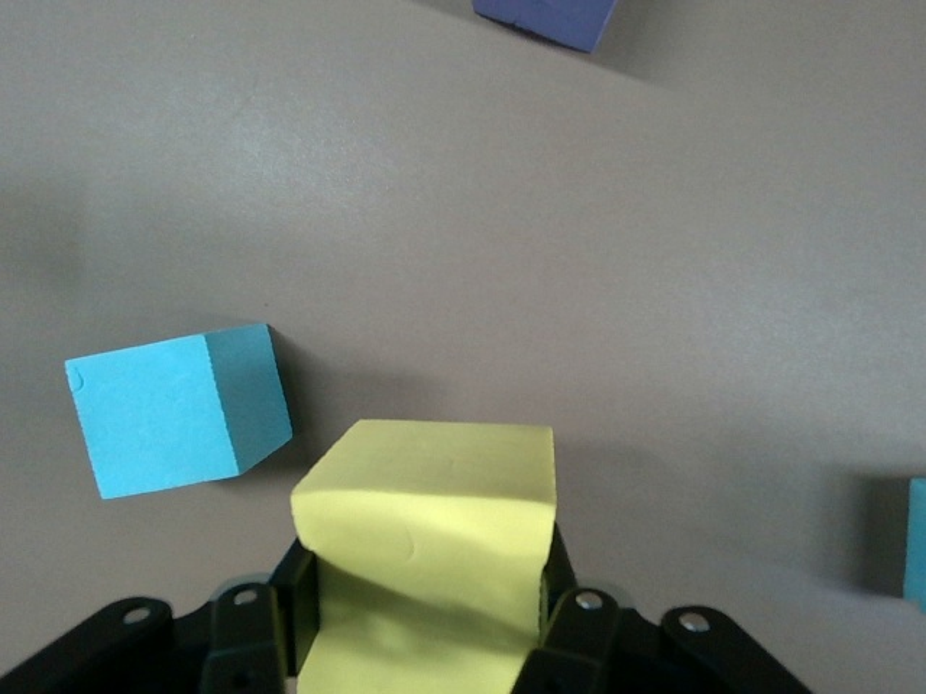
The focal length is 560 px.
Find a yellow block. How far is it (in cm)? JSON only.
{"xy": [426, 516], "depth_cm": 12.6}
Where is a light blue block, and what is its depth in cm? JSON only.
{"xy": [184, 411], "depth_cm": 22.2}
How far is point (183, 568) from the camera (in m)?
0.295
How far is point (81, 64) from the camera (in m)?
0.271
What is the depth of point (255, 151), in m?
0.269
